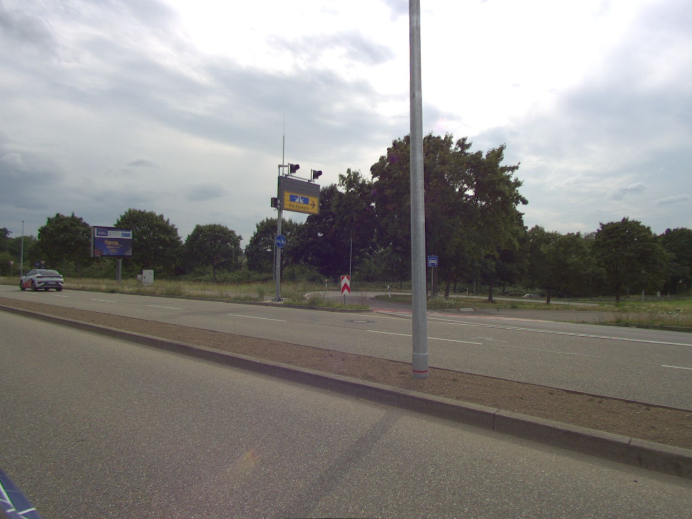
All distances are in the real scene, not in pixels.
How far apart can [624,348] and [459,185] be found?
75.8 ft

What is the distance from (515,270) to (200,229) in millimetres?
49376

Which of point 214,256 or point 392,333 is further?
point 214,256

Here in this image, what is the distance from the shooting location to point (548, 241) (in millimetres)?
60936

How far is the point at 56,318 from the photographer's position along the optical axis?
40.2 ft

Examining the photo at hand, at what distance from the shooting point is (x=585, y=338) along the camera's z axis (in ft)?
35.4

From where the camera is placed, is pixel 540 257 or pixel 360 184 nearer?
pixel 360 184

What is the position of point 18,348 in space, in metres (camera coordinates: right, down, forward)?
(-6.53, 1.71, 8.42)

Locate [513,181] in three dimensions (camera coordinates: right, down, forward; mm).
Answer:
(12864, -5889, 33582)

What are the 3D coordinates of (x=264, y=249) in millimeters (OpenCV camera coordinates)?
(-15093, -1787, 78833)

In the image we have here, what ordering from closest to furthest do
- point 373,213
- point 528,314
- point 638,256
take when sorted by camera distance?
point 528,314, point 373,213, point 638,256

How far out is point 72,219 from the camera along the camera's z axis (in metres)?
71.0

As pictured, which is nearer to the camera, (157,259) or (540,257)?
(540,257)

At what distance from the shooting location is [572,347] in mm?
9144

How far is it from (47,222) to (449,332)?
79921mm

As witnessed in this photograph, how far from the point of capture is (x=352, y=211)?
32426 mm

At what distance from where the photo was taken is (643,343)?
10.1 m

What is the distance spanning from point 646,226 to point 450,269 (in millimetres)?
38808

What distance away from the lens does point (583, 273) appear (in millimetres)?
60105

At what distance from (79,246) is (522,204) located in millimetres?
69612

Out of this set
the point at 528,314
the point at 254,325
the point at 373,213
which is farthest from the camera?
the point at 373,213

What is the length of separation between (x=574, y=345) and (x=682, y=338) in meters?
4.67

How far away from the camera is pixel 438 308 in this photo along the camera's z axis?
24.5 metres
